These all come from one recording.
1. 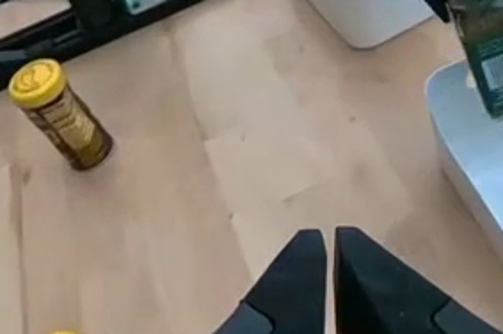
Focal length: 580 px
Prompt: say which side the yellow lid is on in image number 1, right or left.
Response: Left.

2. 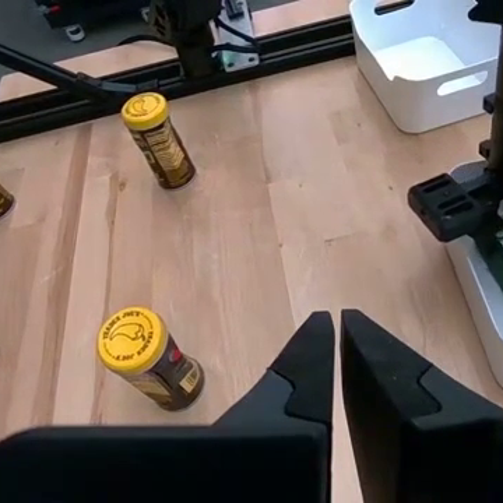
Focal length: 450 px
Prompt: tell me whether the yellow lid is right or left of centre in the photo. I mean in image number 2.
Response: Left.

